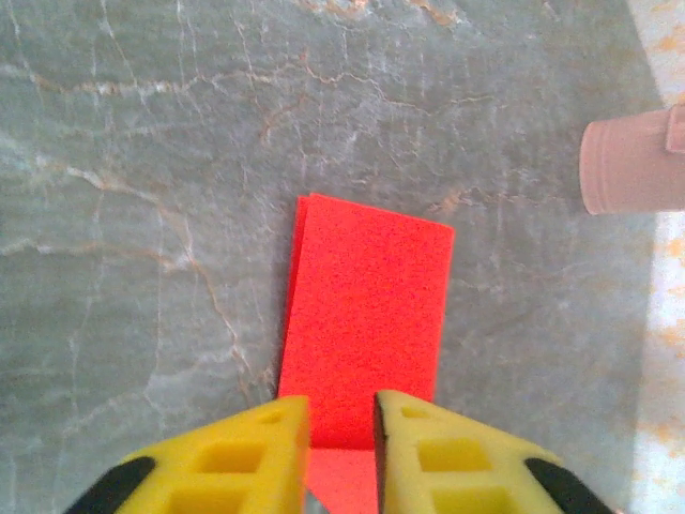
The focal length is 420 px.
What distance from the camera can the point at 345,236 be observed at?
17.0 centimetres

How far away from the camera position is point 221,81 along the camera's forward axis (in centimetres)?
14.1

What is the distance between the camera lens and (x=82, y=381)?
116mm

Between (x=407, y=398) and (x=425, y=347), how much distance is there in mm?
125

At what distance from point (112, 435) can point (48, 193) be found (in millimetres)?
70

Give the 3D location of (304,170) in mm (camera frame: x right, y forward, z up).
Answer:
(-13, 166, 34)

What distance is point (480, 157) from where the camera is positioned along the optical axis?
0.857 ft

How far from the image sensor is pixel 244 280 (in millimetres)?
150

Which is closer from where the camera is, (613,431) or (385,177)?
(385,177)

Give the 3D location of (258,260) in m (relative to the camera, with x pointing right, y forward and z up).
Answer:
(-0.029, 0.154, -0.001)

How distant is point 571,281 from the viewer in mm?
384

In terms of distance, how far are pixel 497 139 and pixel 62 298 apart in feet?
0.849

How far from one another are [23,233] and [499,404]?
0.289m

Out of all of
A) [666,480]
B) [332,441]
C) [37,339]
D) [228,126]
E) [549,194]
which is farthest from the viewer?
[666,480]

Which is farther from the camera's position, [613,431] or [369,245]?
[613,431]

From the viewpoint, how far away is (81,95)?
0.113 m

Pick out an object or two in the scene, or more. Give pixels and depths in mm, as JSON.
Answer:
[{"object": "table", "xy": [130, 161], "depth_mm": 122}, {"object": "paper", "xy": [364, 322], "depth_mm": 179}]

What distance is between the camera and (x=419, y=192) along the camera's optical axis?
21.9cm
